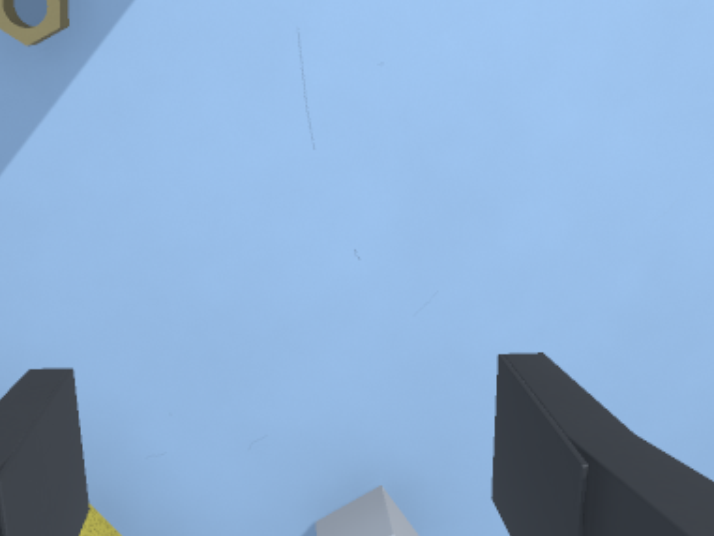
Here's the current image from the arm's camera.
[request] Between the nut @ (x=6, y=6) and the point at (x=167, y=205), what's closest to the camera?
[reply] It's the nut @ (x=6, y=6).
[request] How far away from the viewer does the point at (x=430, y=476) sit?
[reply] The depth is 27.6 centimeters.
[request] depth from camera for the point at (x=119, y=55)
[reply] Somewhere near 21.5 centimeters.
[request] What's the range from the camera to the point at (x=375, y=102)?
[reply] The point at (x=375, y=102) sits about 22.9 centimeters away.
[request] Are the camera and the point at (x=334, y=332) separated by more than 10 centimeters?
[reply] yes
